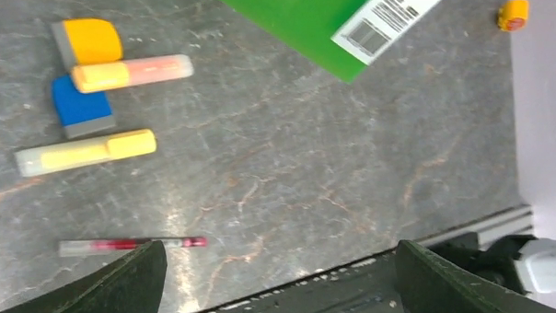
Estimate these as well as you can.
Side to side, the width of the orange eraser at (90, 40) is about 5.0 cm.
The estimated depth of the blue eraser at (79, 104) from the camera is 34.8 cm.
